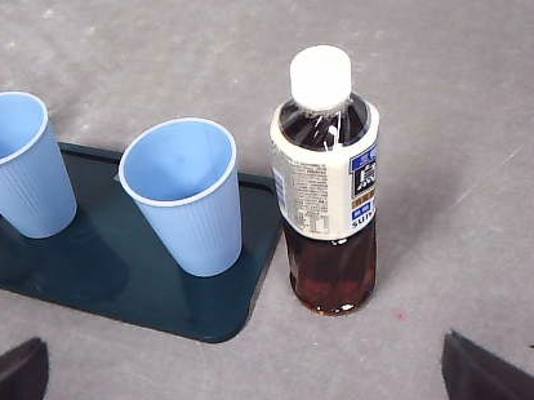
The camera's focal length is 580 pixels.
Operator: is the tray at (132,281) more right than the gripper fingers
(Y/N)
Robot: N
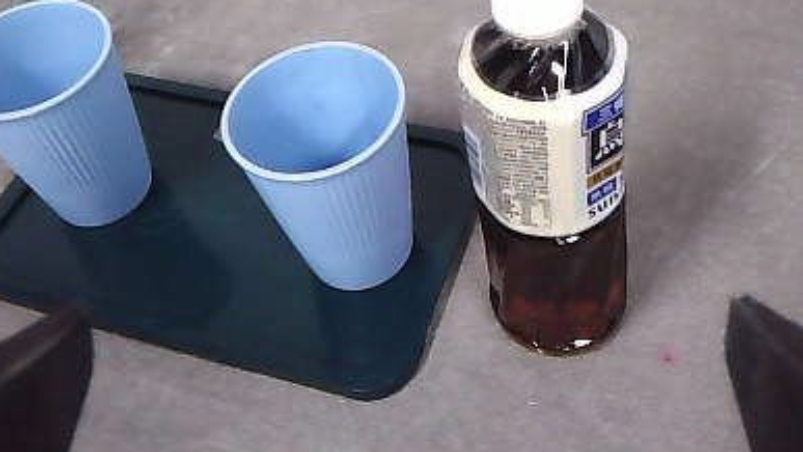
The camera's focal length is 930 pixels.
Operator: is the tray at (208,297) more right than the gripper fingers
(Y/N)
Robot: N
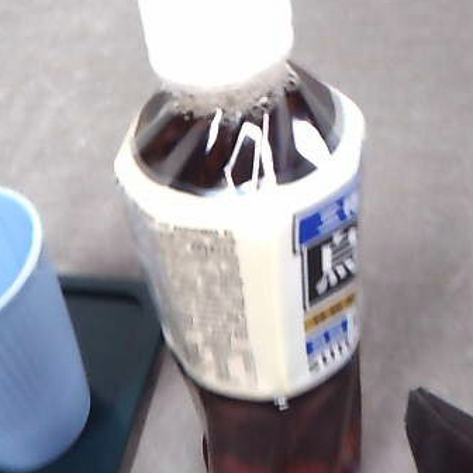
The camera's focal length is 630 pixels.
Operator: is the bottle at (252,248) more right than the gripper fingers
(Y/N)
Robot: Y
